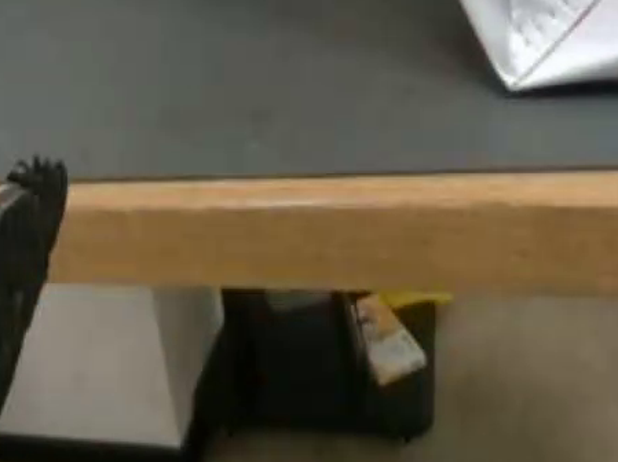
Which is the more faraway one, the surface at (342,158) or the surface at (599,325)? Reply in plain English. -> The surface at (599,325), I'd say.
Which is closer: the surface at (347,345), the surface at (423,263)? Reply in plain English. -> That's the surface at (423,263).
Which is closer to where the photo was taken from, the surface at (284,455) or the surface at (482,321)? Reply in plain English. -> The surface at (284,455) is closest.
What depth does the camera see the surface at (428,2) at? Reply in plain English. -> Somewhere near 0.36 m.
